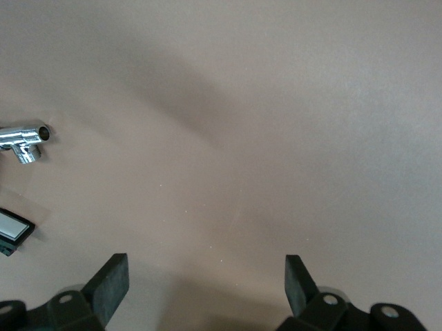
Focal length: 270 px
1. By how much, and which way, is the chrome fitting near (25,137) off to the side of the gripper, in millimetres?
left by 183
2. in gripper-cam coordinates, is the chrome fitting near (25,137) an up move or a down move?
up
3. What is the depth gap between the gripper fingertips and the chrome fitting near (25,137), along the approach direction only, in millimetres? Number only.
103
